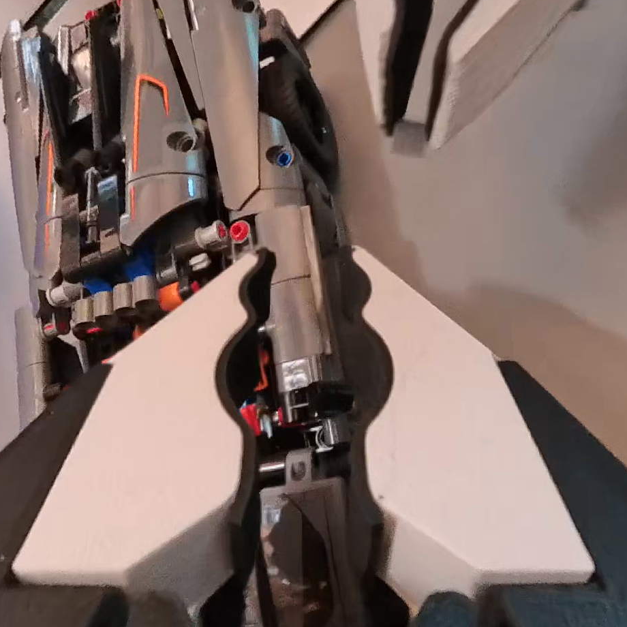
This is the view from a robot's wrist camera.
[request] What's the range from the camera to the grey lego car at x=163, y=139, in cm?
[reply] 17.3
[request] What's the range from the camera to point x=252, y=557, in cm?
[reply] 14.2
[request] What's the range from the camera to point x=426, y=456, in cm?
[reply] 7.7
[request] What's the range from the camera to point x=22, y=466, in cm?
[reply] 7.5
[request] What's the range from the camera to point x=442, y=378, in cm?
[reply] 9.1
